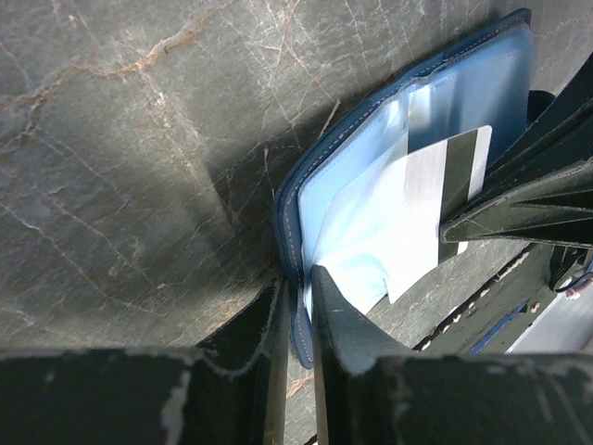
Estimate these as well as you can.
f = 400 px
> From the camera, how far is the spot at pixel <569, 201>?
It's about 0.165 meters away.
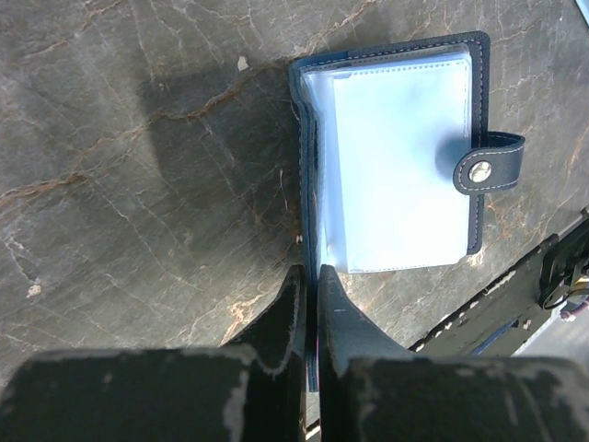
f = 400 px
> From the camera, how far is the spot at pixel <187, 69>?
It's about 0.140 meters away.
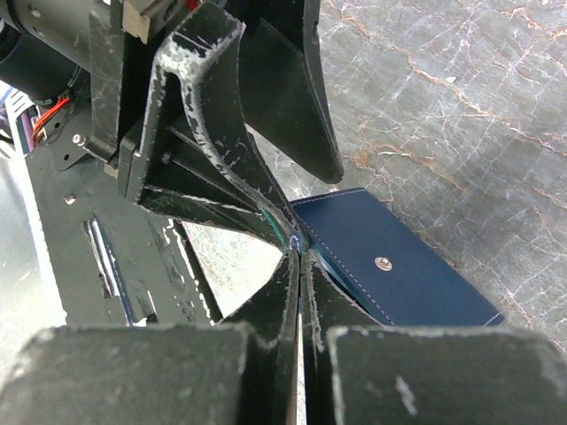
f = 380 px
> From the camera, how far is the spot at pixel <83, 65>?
It's about 0.133 meters away.
